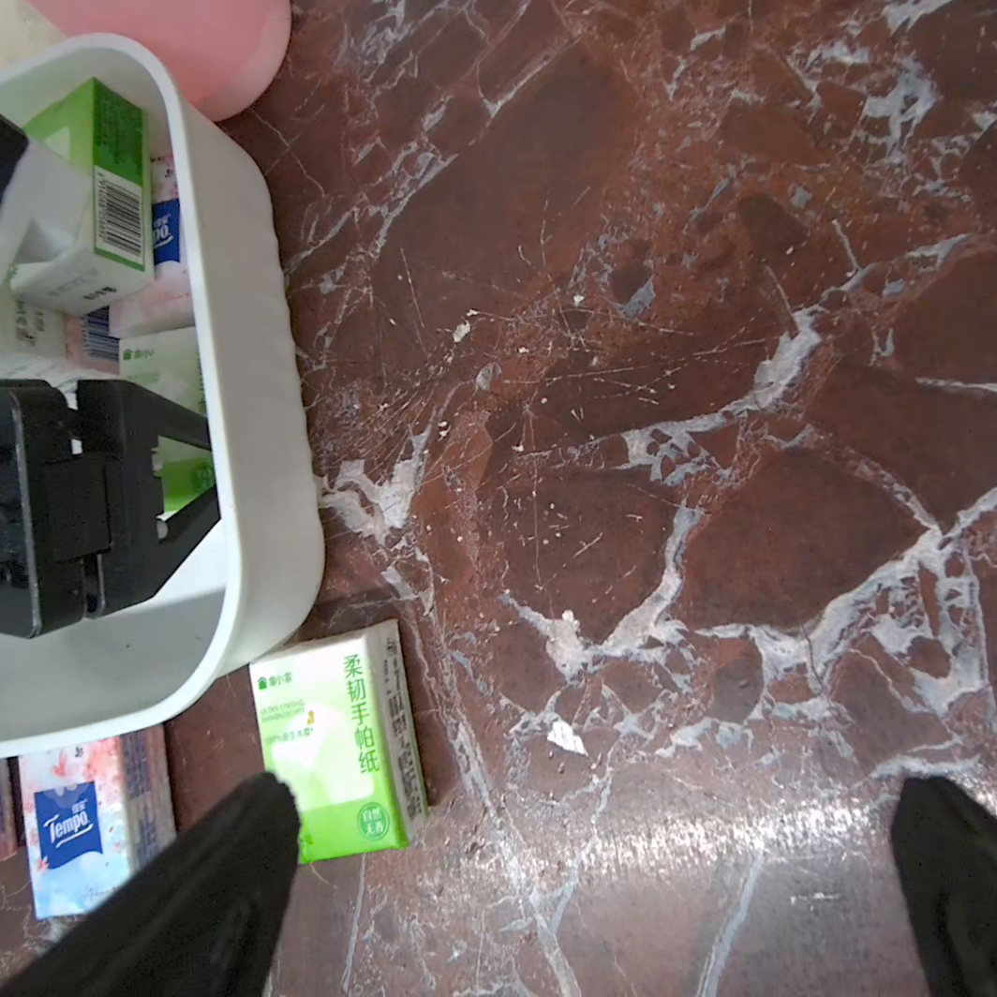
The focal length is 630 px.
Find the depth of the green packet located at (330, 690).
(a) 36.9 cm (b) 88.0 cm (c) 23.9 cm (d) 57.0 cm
c
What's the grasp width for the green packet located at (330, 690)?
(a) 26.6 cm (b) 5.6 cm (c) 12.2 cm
b
